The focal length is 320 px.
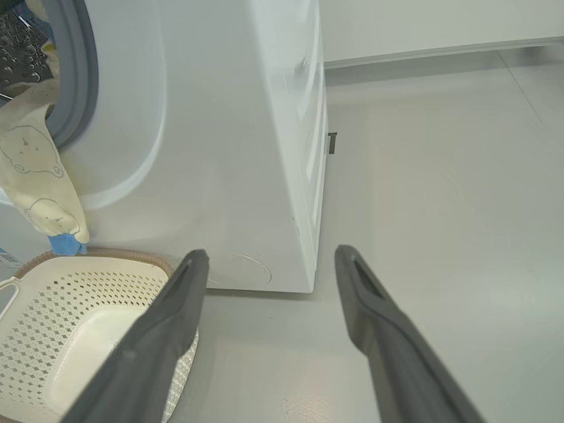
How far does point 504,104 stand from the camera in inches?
31.13

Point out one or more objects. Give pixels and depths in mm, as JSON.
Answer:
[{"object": "basket", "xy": [52, 294], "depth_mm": 507}, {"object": "white wall", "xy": [442, 15], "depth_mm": 790}, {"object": "washing machine", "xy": [235, 113], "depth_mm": 273}, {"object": "grey door seal", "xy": [86, 67], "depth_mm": 281}]

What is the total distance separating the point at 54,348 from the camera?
507 mm

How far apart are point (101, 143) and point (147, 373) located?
0.343 m

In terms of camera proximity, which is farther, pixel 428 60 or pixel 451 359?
pixel 428 60

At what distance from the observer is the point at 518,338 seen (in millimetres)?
424

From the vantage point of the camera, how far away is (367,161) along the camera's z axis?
0.737 metres

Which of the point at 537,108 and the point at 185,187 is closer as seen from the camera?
the point at 185,187

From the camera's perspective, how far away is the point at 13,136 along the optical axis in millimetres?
346

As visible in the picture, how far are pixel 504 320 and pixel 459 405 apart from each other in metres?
0.490

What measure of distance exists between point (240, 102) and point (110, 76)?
0.122 m

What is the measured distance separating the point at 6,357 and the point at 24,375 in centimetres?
4.2

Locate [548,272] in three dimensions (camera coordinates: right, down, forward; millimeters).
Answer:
(406, 93, 482)

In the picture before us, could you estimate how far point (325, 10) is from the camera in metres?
0.808

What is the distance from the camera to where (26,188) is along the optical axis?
0.386 metres

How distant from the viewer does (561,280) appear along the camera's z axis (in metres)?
0.469

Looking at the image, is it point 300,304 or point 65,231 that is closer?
point 65,231

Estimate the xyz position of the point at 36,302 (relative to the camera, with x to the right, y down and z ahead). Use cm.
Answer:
(-39.8, 14.6, 49.0)
